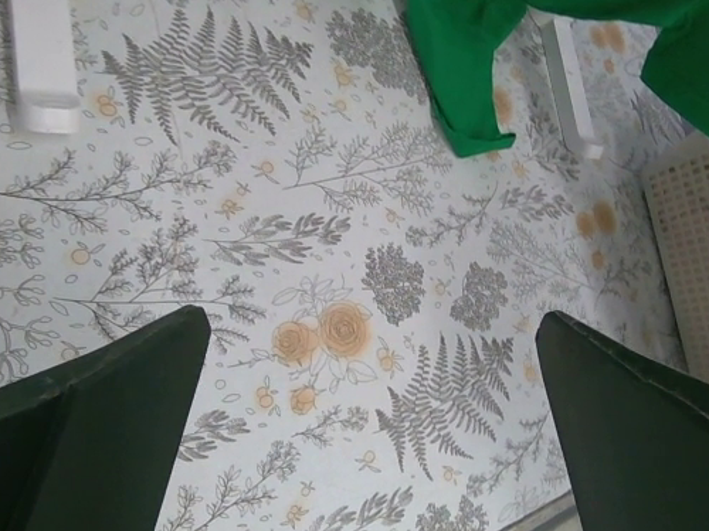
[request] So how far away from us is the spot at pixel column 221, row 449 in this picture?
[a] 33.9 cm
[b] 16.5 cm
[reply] a
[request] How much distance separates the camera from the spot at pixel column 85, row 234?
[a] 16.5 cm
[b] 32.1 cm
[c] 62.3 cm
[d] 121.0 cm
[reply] b
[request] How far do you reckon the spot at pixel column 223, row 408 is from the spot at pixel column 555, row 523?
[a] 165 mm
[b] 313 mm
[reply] b
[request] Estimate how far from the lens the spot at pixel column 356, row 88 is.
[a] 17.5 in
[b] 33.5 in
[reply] a
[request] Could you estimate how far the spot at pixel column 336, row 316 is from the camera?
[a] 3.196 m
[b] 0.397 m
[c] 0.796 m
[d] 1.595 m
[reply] b
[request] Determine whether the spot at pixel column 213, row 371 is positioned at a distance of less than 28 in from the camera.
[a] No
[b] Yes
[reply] b
